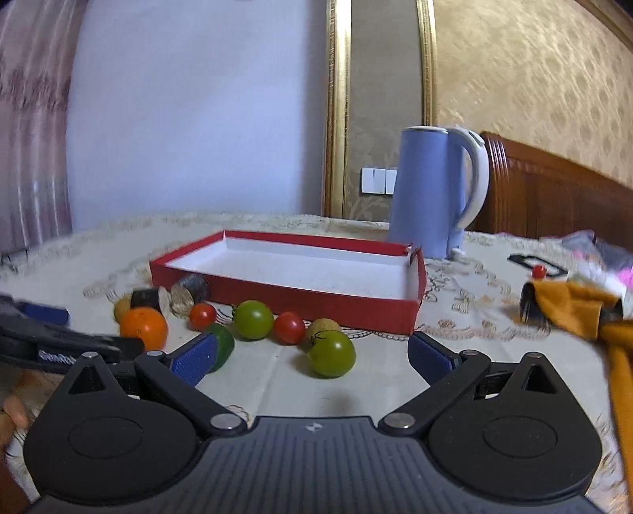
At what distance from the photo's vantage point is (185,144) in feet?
3.382

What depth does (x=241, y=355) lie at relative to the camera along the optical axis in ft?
0.748

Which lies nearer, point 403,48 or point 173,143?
point 403,48

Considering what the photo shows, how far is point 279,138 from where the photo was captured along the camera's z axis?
1044mm

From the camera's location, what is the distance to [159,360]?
8.4 centimetres

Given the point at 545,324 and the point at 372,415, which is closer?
the point at 372,415

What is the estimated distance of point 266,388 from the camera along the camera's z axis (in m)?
0.192

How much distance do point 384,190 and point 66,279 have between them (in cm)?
97.3

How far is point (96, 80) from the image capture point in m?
0.892

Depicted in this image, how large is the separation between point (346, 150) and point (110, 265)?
83.1 cm

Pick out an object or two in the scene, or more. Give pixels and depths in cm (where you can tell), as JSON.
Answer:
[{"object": "orange cloth", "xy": [578, 306]}, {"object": "green tomato", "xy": [331, 353], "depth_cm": 19.8}]

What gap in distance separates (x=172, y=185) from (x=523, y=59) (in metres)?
1.713

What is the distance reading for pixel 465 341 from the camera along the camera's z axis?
246mm

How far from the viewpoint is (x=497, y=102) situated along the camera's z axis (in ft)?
3.141

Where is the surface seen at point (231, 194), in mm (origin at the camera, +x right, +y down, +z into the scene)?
(-314, -267, 1100)

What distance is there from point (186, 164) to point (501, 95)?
137.8 cm

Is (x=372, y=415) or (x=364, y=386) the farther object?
(x=364, y=386)

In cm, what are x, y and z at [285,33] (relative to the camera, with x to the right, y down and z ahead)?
(-10.6, -91.0, 90.4)
